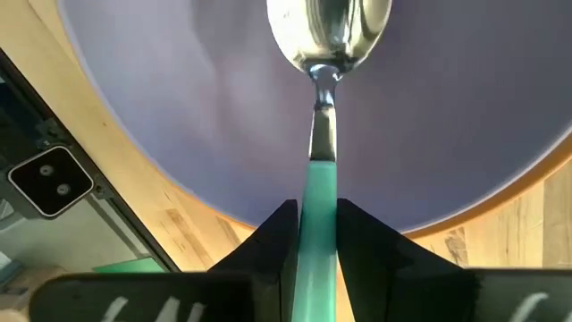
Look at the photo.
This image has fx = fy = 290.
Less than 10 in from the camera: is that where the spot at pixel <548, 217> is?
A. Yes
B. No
A. Yes
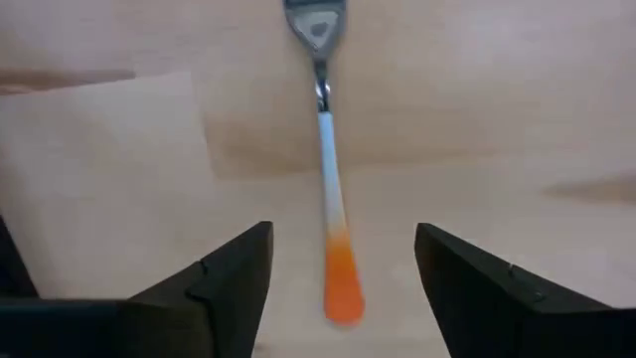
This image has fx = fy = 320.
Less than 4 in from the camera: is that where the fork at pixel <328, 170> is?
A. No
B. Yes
A. No
